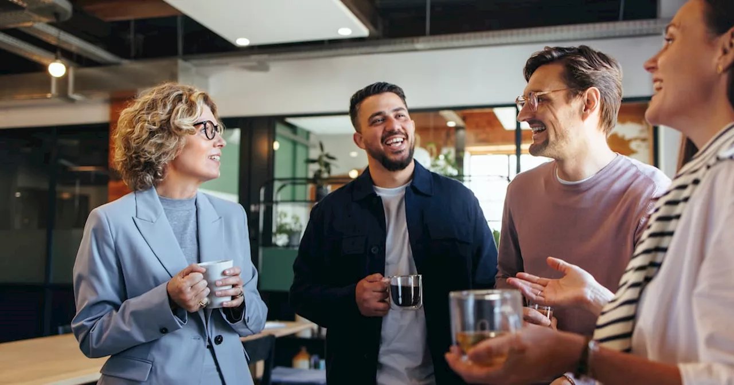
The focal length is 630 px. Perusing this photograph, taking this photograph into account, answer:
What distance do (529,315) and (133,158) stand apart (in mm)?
1422

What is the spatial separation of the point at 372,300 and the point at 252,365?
2.56 meters

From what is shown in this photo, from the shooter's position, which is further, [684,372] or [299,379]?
[299,379]

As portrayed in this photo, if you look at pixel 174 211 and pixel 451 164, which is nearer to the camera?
pixel 174 211

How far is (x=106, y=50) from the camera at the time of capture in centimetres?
682

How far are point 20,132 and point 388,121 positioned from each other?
20.7 feet

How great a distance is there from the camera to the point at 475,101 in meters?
5.81

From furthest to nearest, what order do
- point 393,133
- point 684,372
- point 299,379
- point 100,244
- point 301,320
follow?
1. point 301,320
2. point 299,379
3. point 393,133
4. point 100,244
5. point 684,372

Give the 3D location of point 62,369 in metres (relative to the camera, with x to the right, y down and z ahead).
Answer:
(-1.35, 0.78, 2.78)

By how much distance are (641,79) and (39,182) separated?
6515 millimetres

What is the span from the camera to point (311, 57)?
20.2 feet

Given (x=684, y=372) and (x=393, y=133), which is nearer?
(x=684, y=372)

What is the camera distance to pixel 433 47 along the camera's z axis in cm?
568

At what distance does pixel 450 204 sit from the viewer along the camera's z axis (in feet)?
7.91

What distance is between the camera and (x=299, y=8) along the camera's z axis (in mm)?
4496

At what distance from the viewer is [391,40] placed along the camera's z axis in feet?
18.7

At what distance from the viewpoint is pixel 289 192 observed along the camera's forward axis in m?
6.47

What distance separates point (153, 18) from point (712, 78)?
21.4ft

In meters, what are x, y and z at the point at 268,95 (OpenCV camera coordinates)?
(-1.00, -0.99, 6.41)

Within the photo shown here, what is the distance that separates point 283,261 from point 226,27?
2.36 m

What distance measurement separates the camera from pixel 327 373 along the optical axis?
7.76 ft

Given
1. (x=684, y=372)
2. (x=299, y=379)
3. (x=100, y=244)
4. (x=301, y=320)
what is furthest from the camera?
(x=301, y=320)

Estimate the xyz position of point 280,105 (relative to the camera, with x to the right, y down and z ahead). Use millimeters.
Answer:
(-877, -888, 6375)
